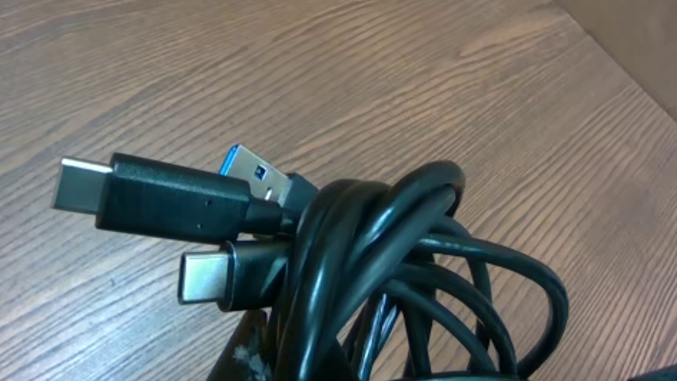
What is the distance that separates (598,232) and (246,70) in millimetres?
428

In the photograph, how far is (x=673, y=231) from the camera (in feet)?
1.972

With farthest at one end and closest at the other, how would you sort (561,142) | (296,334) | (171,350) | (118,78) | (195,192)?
(561,142)
(118,78)
(171,350)
(195,192)
(296,334)

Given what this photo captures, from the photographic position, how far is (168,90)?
1.362 feet

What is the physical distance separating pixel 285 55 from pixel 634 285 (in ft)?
1.485

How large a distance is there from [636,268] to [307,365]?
0.580 meters

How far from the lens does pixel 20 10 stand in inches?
15.36

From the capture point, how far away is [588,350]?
478 millimetres

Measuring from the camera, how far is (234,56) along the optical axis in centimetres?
46.0

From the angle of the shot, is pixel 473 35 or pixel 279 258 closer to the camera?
pixel 279 258

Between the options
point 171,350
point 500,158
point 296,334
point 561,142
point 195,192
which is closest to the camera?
point 296,334

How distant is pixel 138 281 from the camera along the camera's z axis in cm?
34.2

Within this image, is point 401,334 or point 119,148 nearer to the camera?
point 119,148

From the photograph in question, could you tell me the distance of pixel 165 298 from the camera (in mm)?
345

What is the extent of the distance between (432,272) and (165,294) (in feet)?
0.934

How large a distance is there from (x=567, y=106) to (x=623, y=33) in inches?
6.82

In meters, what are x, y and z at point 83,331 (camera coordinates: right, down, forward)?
(-0.180, 0.099, 0.314)

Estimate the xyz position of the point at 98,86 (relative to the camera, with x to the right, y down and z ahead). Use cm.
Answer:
(-21.4, -9.2, 39.1)

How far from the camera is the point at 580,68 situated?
0.676 metres

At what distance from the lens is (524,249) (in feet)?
1.637

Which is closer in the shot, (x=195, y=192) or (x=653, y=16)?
(x=195, y=192)

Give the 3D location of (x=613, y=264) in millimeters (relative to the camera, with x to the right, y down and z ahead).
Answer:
(298, 80, 539)

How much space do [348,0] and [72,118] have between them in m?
0.345
